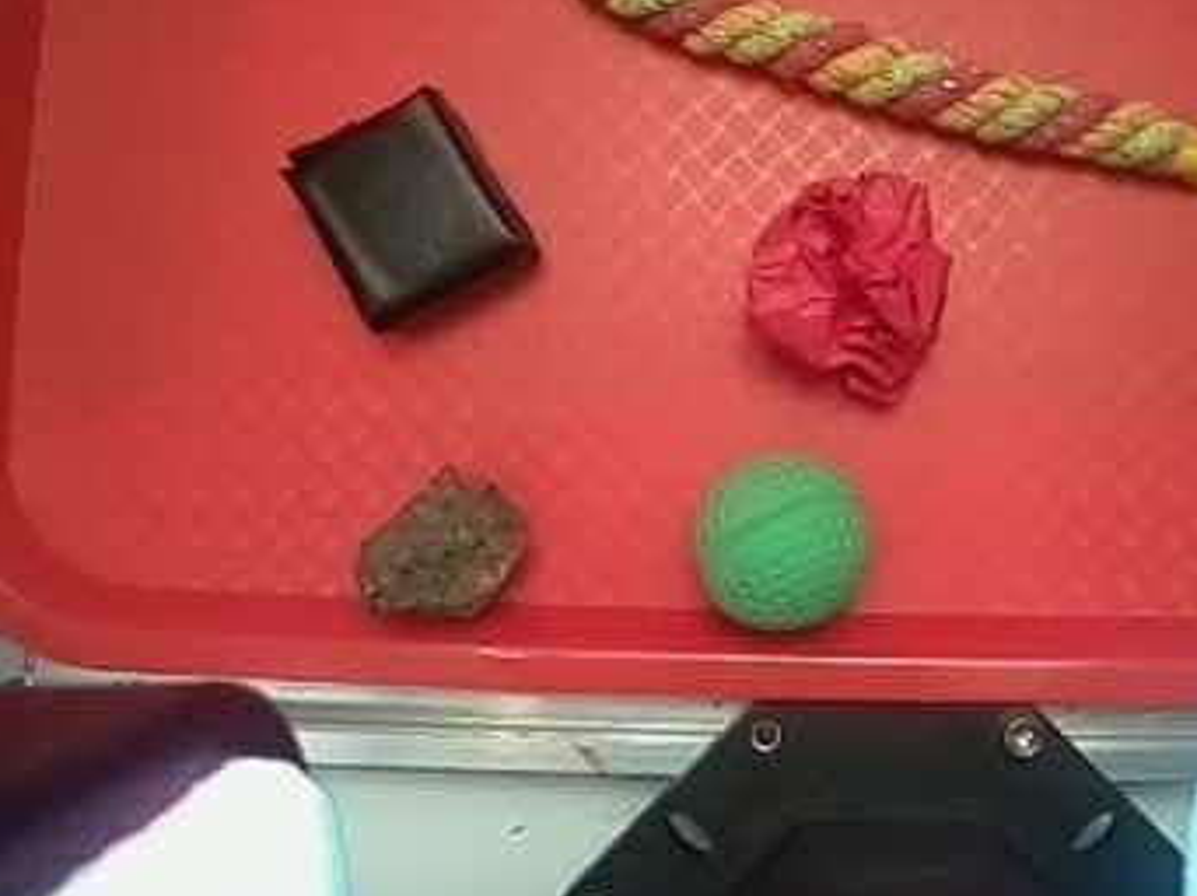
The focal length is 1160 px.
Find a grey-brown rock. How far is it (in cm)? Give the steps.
Location: (439, 544)
Edges: (385, 613), (506, 492)
Size in the image = √((506 - 385)² + (613 - 492)²) = 171 px
Actual size ≈ 4.1 cm
Depth = focal length · actual size / size in the image = 1160 · 4.1 / 171 = 27.8 cm
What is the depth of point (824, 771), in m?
0.272
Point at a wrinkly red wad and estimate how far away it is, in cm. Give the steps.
Location: (855, 285)
Edges: (804, 368), (904, 179)
Size in the image = √((904 - 804)² + (368 - 179)²) = 214 px
Actual size ≈ 5.0 cm
Depth = focal length · actual size / size in the image = 1160 · 5.0 / 214 = 27.1 cm
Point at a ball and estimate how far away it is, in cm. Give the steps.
Location: (782, 544)
Edges: (694, 544), (869, 544)
Size in the image = 869 - 694 = 175 px
Actual size ≈ 4.1 cm
Depth = focal length · actual size / size in the image = 1160 · 4.1 / 175 = 27.2 cm
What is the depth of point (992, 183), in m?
0.296
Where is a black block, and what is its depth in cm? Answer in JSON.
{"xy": [411, 204], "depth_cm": 27.4}
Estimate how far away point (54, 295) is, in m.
0.294
